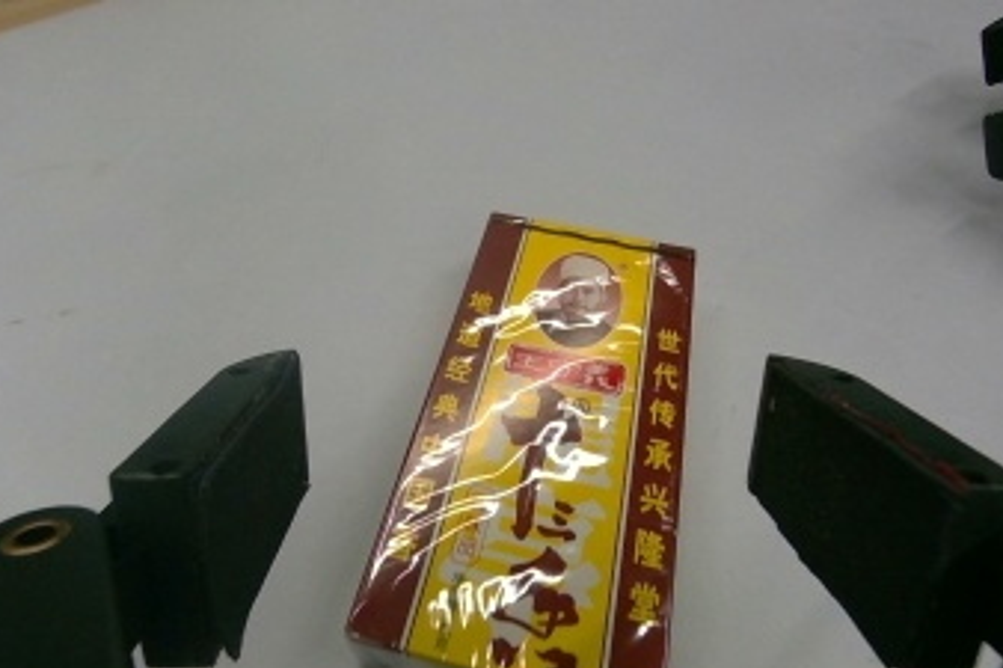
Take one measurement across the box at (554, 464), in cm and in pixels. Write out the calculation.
Actual span ~ 5.8 cm
Edges: (408, 452), (679, 476)
Span in pixels = sqrt((679 - 408)**2 + (476 - 452)**2) = 272 px
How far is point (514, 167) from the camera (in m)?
0.234
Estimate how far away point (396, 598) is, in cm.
12.1
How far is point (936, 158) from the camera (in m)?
0.241
